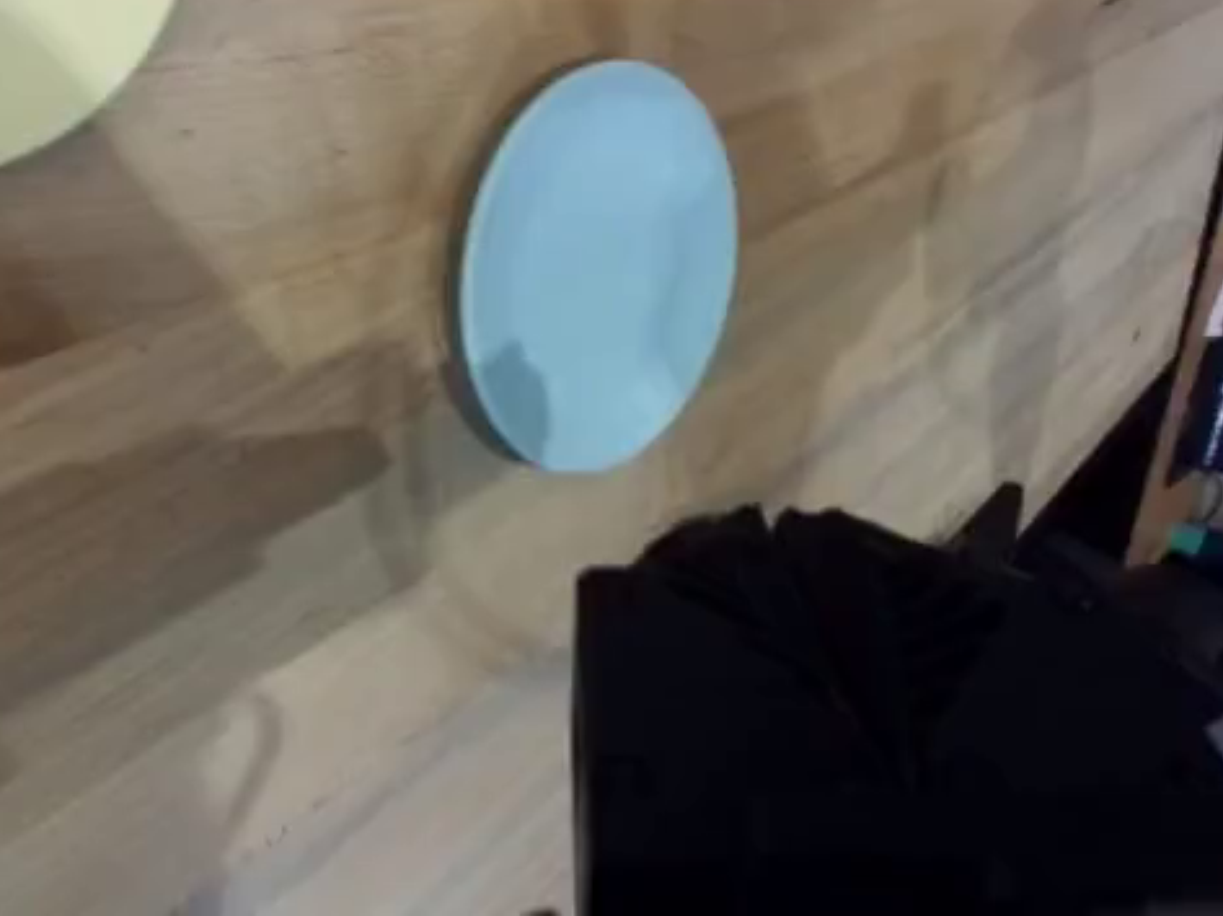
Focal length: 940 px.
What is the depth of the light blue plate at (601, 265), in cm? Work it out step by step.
Physical span ≈ 11.2 cm
Opposite edges: (588, 470), (598, 64)
Span in pixels = √((598 − 588)² + (470 − 64)²) = 406 px
Distance = focal length × physical span ÷ span in pixels = 940 × 11.2 ÷ 406 = 25.9 cm
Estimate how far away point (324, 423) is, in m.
0.22
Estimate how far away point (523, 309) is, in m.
0.25
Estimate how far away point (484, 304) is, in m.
0.24
